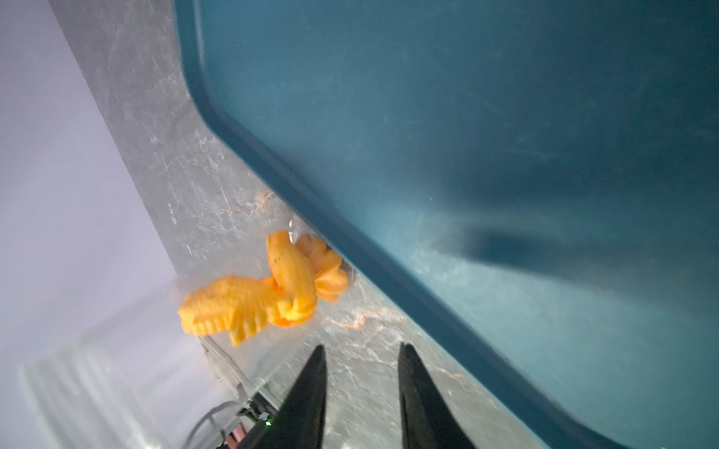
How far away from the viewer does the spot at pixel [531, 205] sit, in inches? The depth is 3.3 inches.
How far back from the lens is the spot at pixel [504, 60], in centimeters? About 7.3 centimeters from the camera.
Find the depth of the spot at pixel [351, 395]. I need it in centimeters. Around 22.9 centimeters.
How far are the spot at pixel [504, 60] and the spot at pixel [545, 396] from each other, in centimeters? Just about 12.6 centimeters.
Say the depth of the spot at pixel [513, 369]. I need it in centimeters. About 11.3 centimeters from the camera.
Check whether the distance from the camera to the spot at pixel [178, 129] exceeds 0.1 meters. Yes
